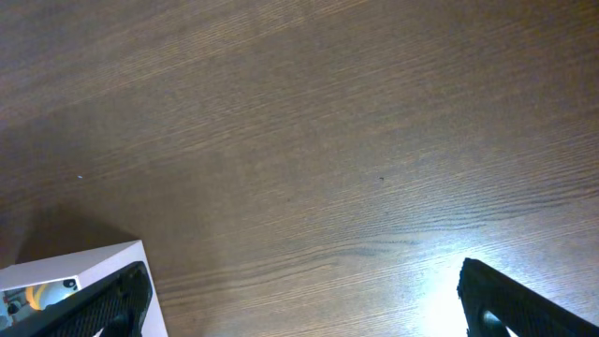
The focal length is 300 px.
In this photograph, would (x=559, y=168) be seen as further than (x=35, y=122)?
No

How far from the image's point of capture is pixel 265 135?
0.350m

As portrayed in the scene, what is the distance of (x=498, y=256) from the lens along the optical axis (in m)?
0.339

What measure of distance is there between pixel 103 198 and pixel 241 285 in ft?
0.661

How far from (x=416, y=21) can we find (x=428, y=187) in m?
0.183

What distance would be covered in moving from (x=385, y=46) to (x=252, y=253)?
28.1 cm

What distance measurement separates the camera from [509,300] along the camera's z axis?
0.237ft

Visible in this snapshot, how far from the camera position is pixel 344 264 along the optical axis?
35.4 centimetres

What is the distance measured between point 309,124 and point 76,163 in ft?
0.959

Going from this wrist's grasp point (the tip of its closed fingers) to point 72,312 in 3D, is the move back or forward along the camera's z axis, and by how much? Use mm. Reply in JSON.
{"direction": "back", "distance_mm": 31}

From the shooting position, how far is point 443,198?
0.339 m

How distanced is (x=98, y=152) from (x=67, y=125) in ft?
0.168

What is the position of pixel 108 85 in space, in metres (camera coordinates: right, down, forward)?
(-0.228, -0.099, 0.364)

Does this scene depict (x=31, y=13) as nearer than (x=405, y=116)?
No

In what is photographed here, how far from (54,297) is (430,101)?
0.461m

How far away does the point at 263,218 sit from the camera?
357mm

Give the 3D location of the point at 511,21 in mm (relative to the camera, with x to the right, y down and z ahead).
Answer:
(228, -156, 320)

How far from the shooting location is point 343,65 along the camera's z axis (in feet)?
1.113

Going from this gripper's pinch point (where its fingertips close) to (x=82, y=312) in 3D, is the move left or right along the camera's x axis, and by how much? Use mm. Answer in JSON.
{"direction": "left", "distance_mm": 47}

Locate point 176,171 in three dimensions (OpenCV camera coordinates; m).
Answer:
(-0.144, 0.005, 0.362)

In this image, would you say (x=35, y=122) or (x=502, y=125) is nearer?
(x=502, y=125)

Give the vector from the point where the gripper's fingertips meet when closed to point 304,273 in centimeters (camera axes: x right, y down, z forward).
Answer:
(0.9, 9.1, 26.4)

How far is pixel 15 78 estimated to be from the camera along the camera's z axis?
14.68 inches

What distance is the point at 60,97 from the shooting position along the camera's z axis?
0.370 m

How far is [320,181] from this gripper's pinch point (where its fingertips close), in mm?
256
